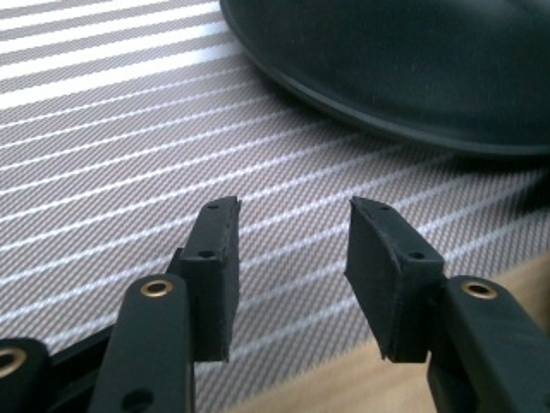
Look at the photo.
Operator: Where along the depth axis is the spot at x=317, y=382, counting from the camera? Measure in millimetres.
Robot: 106
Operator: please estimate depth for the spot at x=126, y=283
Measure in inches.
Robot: 4.6
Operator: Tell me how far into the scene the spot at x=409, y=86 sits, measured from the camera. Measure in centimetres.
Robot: 17.3
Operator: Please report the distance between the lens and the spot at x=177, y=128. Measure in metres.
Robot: 0.161
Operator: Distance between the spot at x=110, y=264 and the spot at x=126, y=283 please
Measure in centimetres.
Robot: 0.9
